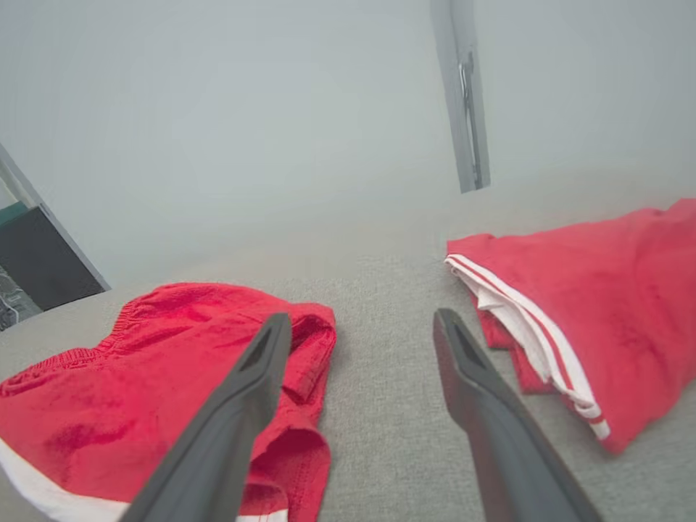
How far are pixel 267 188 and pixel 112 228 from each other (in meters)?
0.42

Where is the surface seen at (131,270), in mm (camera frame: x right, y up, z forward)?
(-584, -28, 979)

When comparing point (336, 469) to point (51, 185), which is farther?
point (51, 185)

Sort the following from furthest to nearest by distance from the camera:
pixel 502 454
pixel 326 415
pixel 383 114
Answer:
pixel 383 114
pixel 326 415
pixel 502 454

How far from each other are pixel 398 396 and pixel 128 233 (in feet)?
3.02

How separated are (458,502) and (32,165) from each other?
3.604 feet

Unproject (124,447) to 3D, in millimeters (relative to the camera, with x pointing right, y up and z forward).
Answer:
(-152, -127, 235)

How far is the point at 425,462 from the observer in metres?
0.19

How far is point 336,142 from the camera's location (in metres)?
0.77

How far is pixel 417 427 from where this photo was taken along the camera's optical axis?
8.07 inches

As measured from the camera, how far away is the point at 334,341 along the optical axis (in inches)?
10.26

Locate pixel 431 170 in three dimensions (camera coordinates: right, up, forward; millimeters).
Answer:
(178, 193, 780)

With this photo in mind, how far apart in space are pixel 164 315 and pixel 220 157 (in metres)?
0.54

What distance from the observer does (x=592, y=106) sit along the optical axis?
0.69 m

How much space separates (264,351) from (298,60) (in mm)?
735

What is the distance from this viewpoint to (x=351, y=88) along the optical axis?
71.7 cm

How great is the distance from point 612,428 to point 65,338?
1.899 feet

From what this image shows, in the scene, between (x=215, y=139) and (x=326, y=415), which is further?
(x=215, y=139)

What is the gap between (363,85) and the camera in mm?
714

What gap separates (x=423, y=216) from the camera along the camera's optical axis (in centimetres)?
45.2

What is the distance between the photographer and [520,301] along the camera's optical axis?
22.8 cm

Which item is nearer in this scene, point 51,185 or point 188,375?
point 188,375

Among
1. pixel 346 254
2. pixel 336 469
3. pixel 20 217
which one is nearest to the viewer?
pixel 336 469
